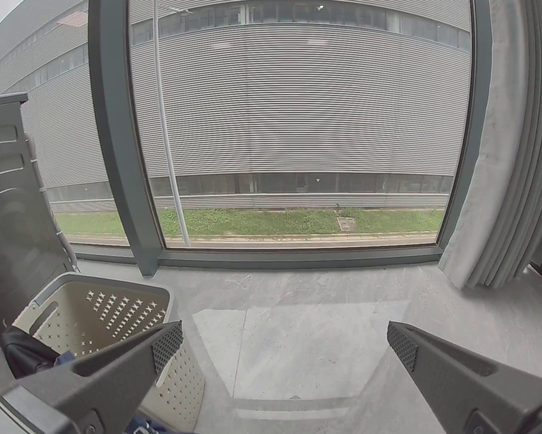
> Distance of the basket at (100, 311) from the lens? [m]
0.488
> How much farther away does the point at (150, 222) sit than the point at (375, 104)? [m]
0.214
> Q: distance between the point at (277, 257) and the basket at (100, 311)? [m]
0.720
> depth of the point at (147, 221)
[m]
0.930
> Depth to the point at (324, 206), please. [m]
0.947
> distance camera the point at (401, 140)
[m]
0.793
